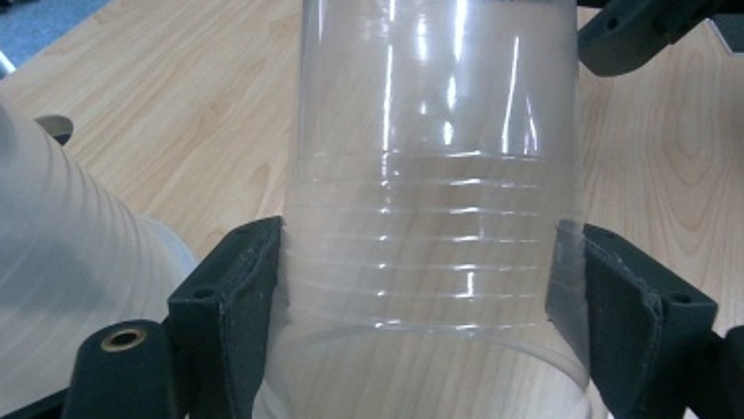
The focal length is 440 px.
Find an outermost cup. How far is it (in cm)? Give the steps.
Position in the image: (383, 273)
Edge pixels: (285, 234), (580, 234)
Size in the image = 580 - 285 = 295 px
Real size ≈ 6.0 cm
Distance from the camera = focal length × real size / size in the image = 440 × 6.0 / 295 = 8.9 cm
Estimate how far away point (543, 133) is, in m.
0.085
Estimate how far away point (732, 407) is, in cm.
6.1
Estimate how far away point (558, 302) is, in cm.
8.5
